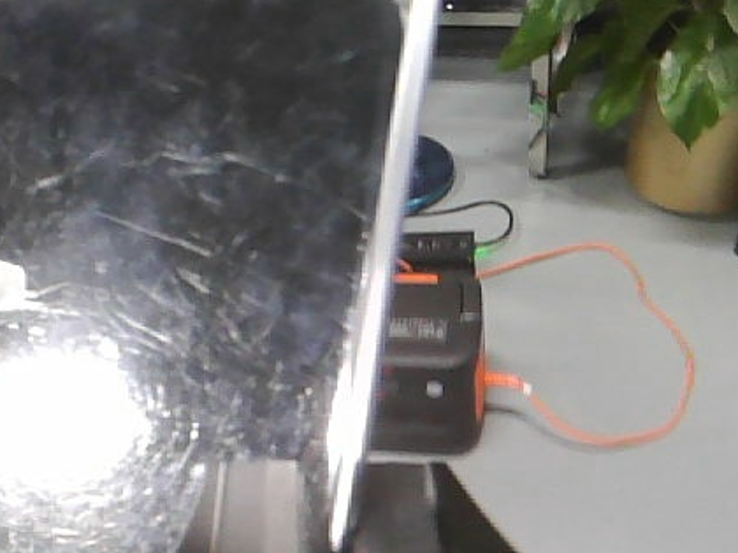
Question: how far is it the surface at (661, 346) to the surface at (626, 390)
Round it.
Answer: 9 centimetres

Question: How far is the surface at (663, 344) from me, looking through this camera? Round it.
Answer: 141 centimetres

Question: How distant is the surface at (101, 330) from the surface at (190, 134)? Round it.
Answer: 5 centimetres

